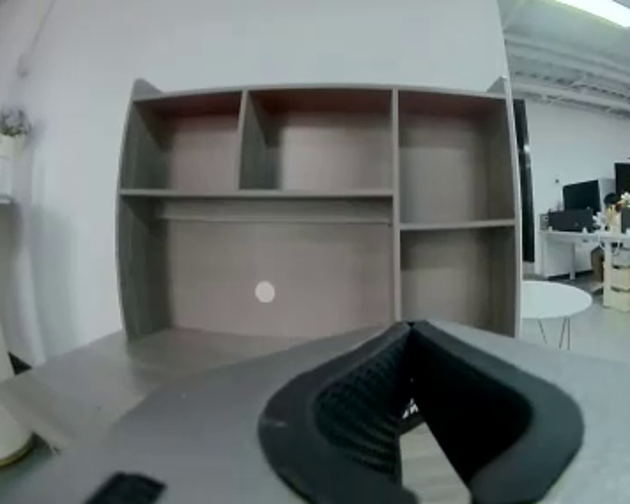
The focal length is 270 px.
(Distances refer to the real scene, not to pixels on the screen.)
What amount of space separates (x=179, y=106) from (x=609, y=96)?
543.1 cm

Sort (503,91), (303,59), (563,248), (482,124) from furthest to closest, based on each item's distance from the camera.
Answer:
(563,248)
(303,59)
(482,124)
(503,91)

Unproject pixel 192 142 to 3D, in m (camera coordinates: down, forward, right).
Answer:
(-0.273, 0.690, -0.341)

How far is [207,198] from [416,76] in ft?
1.987

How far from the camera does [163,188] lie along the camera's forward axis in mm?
712

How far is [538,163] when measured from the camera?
277.3 cm

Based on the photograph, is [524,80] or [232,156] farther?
[524,80]

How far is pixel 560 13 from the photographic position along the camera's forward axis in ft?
3.693

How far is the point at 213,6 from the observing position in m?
0.644

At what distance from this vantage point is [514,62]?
2.163 metres

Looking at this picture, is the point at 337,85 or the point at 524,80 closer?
the point at 337,85

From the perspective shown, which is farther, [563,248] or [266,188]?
[563,248]

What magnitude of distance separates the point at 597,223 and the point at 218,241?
11.112 ft

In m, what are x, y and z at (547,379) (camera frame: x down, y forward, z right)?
(0.039, 0.054, 0.059)

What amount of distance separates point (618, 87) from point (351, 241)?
4.932 m

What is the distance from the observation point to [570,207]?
7.449ft

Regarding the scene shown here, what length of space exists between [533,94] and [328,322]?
14.282ft

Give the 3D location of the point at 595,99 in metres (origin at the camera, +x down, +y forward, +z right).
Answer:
(-2.173, 2.111, 4.106)

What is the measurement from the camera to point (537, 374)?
5.8 centimetres

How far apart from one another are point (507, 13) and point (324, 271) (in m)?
2.686

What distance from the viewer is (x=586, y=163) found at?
8.387 ft

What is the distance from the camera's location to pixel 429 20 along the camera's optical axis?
1.725ft

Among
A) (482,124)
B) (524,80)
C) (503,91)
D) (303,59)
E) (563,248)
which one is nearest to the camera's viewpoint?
(503,91)
